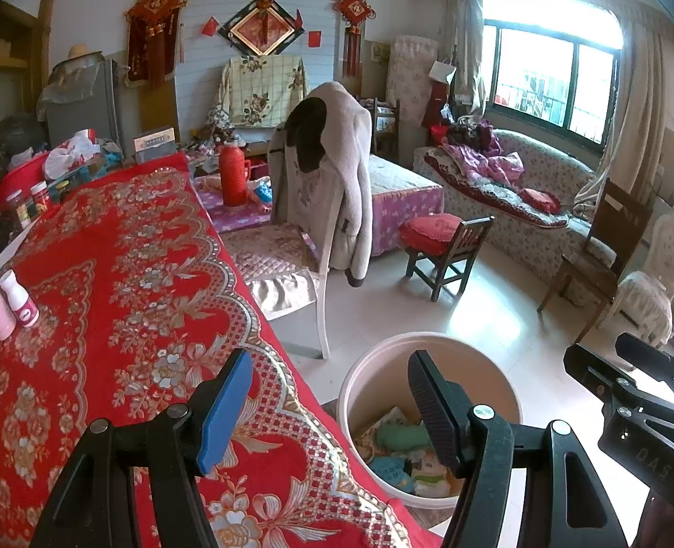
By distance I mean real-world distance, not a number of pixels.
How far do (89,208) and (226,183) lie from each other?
28.04 inches

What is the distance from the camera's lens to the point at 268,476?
0.689 feet

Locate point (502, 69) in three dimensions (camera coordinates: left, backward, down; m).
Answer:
(-1.940, -2.312, -2.403)

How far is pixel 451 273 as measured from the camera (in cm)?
164.3

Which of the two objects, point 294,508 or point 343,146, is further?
point 343,146

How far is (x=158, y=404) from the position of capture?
251mm

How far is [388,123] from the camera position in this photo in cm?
292.7

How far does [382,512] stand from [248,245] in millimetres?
950

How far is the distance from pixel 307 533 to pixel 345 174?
0.69m

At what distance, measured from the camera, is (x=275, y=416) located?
26.3 cm

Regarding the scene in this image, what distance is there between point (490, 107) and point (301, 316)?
10.312 feet

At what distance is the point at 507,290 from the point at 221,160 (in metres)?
1.82

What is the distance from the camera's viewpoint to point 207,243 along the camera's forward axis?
514 mm

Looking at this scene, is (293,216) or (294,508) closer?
(294,508)

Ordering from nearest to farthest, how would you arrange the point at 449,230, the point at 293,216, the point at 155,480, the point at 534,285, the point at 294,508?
the point at 155,480, the point at 294,508, the point at 293,216, the point at 449,230, the point at 534,285

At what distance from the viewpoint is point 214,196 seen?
147.7 centimetres

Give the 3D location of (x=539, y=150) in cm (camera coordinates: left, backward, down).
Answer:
(-185.1, -198.1, -114.1)

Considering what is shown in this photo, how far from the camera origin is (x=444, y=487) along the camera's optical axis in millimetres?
321

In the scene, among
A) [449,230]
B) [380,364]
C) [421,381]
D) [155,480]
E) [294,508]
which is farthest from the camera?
[449,230]

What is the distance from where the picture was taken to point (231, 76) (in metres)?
2.06

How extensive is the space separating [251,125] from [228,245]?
2.05 meters

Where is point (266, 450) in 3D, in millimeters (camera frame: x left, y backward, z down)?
(67, -232, 167)

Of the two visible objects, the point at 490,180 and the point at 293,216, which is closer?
the point at 293,216
